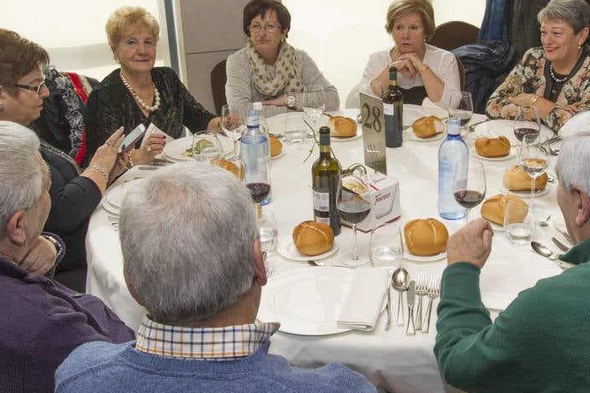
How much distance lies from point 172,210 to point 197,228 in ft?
0.16

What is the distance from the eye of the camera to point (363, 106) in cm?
227

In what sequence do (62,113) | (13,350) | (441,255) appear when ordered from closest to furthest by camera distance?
(13,350) < (441,255) < (62,113)

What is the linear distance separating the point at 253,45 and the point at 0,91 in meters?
1.50

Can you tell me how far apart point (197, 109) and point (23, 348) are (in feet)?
7.01

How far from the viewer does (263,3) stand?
3.48 metres

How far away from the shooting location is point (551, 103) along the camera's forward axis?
2.90 m

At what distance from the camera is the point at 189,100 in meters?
3.32

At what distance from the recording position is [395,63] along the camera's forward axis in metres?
3.29

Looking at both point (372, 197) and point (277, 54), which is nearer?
point (372, 197)

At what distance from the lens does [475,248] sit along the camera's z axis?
1511 mm

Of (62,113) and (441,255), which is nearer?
(441,255)

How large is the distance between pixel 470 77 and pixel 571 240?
2252 mm

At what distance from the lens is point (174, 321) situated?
1.04 meters

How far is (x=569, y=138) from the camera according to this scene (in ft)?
4.11

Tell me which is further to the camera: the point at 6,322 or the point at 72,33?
the point at 72,33

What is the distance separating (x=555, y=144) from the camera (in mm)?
2437

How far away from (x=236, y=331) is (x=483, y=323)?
2.01 feet

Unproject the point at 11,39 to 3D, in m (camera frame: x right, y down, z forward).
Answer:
(-0.96, -0.54, 2.38)

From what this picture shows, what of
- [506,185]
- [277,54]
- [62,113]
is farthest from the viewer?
[277,54]

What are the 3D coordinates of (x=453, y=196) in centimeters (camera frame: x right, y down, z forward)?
(48, 0, 199)

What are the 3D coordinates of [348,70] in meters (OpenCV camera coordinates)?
(0.39, -0.92, 4.80)

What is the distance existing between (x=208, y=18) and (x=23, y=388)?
117 inches
